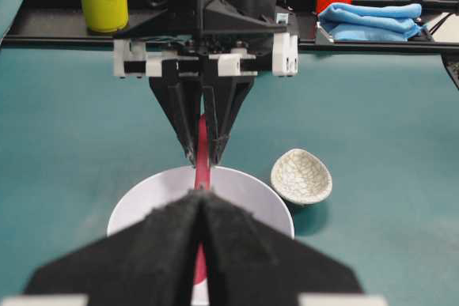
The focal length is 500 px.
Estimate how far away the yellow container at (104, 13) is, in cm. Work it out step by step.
Physical size ≈ 7.0 cm
Opposite edges: (85, 16), (127, 16)
Apparent size = 127 - 85 = 42 px
Depth = focal length * physical size / apparent size = 500 * 7.0 / 42 = 83.3 cm
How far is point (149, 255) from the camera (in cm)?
7.2
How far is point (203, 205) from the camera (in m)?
0.101
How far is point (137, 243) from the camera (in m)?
0.075
